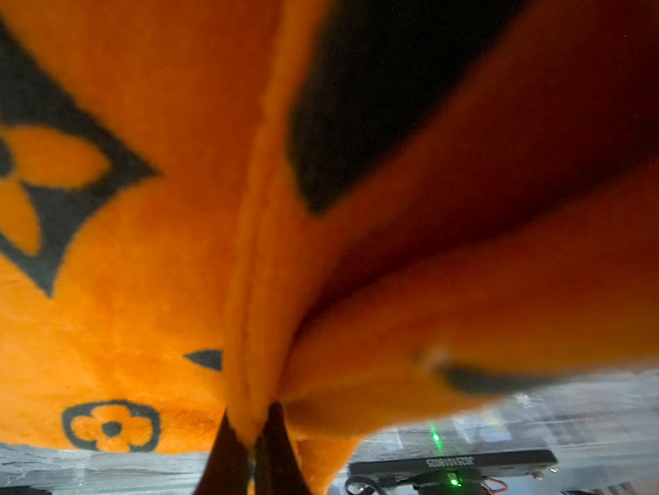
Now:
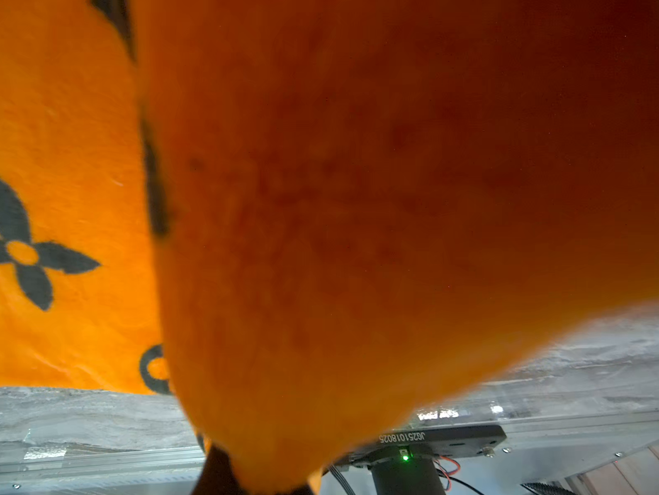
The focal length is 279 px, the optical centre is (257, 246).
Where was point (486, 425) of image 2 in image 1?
[536, 450]
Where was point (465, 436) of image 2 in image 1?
[514, 462]
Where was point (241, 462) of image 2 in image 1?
on the gripper
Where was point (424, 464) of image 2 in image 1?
[472, 486]
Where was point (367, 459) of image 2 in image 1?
[414, 481]
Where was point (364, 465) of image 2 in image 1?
[410, 485]
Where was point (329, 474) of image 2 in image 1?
[375, 492]
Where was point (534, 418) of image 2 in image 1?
[587, 444]
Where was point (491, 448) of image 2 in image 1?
[540, 470]
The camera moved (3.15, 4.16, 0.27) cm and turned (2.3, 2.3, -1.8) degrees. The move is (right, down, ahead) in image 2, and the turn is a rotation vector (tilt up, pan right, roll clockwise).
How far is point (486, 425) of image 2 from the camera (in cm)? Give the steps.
Match in image 1: (536, 450)
Lens distortion: small, but non-square pixels can throw off triangulation
Depth by eye ≈ 28.0 cm
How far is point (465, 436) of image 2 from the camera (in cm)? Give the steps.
Match in image 1: (514, 462)
Lens distortion: small, but non-square pixels can throw off triangulation
Depth by eye ≈ 28.1 cm
